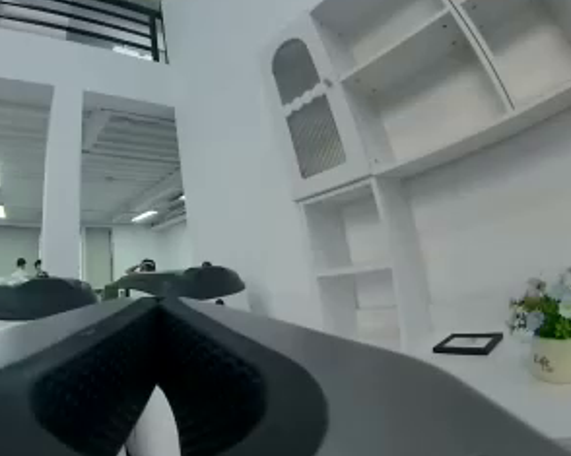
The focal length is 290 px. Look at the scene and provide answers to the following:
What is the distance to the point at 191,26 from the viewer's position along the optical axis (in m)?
1.95

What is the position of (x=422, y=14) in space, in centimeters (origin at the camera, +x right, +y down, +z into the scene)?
(56.8, -72.0, 94.1)

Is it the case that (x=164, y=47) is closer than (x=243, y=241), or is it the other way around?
(x=243, y=241)

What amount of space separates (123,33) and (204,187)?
6.039ft

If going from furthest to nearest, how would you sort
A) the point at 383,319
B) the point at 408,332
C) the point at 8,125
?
the point at 8,125, the point at 383,319, the point at 408,332

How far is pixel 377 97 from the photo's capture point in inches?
42.81

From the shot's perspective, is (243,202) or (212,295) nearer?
(212,295)

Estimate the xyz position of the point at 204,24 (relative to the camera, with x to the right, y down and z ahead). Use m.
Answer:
(-0.506, -1.522, 1.811)

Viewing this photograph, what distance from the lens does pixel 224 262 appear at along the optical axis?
1.79 m

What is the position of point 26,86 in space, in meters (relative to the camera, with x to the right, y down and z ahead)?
(-1.697, -0.911, 1.276)

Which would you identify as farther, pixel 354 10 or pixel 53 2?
pixel 53 2

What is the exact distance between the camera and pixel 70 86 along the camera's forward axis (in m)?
1.48

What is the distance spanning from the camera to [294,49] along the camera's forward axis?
1018 mm

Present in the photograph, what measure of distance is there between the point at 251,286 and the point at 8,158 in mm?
3323

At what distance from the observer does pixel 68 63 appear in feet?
4.83

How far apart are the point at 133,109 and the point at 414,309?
2249 millimetres

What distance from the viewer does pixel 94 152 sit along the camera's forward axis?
2954 millimetres

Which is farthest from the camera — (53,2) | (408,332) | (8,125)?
(8,125)

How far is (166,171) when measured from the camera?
167.55 inches

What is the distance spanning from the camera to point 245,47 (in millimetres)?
1557

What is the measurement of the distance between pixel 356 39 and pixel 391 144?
1.502 ft

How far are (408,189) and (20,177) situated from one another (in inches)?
175.94

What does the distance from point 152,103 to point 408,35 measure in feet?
6.39
